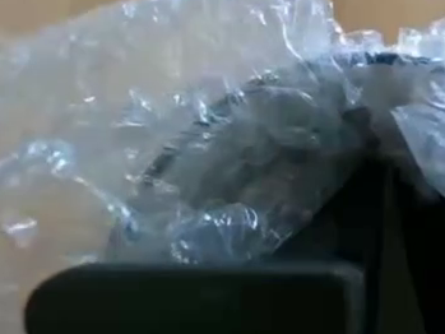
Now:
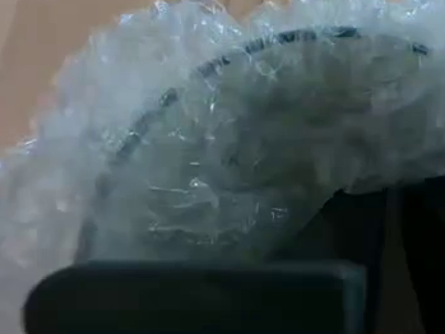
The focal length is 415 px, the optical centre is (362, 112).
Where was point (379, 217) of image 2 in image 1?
on the gripper
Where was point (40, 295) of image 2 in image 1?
on the gripper
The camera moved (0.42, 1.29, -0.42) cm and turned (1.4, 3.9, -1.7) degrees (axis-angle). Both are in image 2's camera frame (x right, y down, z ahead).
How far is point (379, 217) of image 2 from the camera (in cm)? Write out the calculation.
In image 1: it moves with the camera, so can't triangulate
Depth ≈ 7.5 cm
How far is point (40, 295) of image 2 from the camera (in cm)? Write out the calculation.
In image 1: it moves with the camera, so can't triangulate
Depth ≈ 3.4 cm
